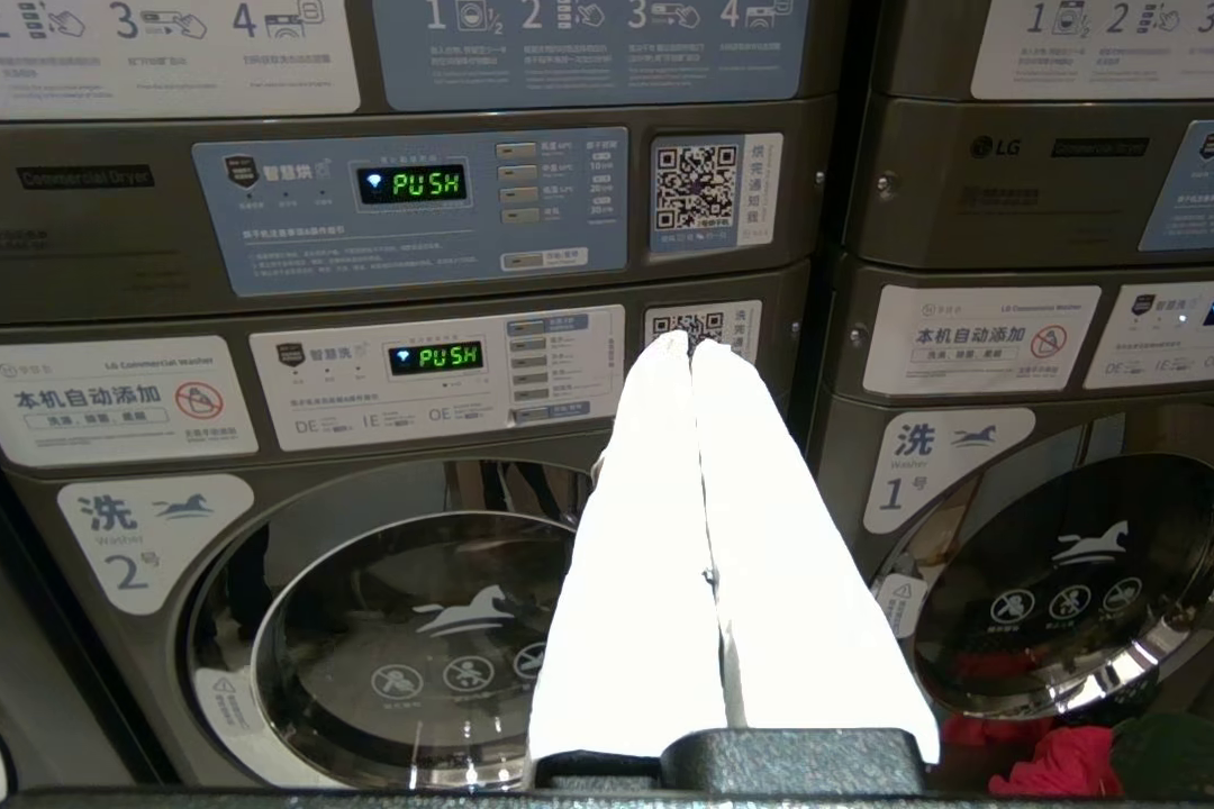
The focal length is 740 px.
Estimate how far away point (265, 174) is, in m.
0.475
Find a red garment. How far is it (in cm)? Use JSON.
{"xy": [1068, 771], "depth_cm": 92.8}
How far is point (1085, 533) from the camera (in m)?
0.822
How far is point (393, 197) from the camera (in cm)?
49.8
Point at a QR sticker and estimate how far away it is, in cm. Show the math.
Location: (694, 166)
Edge pixels: (695, 228), (697, 145)
Span in the image = sqrt((697 - 695)**2 + (228 - 145)**2) = 83 px
Physical span ~ 6.0 cm
Distance from the camera = focal length * physical span / span in the image = 740 * 6.0 / 83 = 53.5 cm
